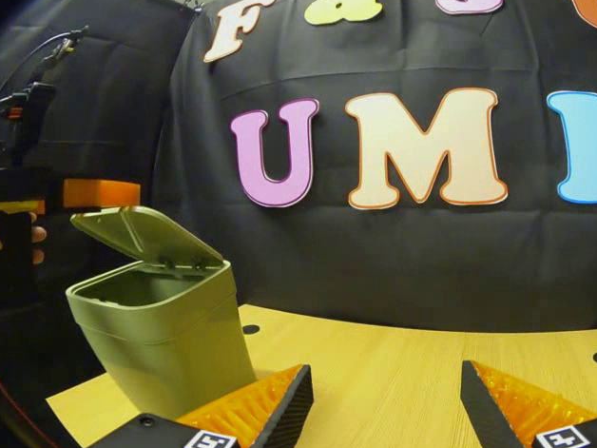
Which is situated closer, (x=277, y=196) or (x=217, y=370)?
(x=217, y=370)

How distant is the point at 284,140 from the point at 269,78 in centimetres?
23.9

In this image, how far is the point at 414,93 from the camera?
23.67 inches

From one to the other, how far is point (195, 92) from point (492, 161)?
995 millimetres

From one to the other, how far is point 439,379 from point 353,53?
2.865ft

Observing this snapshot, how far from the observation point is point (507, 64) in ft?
1.58

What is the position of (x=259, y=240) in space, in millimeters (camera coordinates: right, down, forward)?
(-111, 50, 853)

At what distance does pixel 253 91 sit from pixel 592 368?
1160 millimetres

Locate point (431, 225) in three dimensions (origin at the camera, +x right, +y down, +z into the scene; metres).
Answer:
(0.287, 0.004, 0.612)

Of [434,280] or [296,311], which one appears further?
[296,311]

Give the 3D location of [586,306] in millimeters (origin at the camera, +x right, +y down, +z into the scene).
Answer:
(636, 223, 430)

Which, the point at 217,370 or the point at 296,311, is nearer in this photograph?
the point at 217,370

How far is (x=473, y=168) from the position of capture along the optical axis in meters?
0.55

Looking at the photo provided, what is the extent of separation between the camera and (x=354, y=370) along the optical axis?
51.8 cm

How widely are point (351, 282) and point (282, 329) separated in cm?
22.3

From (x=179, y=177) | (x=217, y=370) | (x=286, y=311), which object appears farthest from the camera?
(x=179, y=177)

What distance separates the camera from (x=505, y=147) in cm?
51.1

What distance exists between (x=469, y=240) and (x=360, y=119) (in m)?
0.41

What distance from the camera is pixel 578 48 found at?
370mm

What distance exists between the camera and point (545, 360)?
1.279 ft

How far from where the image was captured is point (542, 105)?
453mm

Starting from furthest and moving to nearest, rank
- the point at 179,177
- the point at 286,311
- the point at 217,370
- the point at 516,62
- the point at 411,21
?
the point at 179,177
the point at 286,311
the point at 411,21
the point at 516,62
the point at 217,370

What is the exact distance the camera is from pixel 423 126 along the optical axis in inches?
23.60
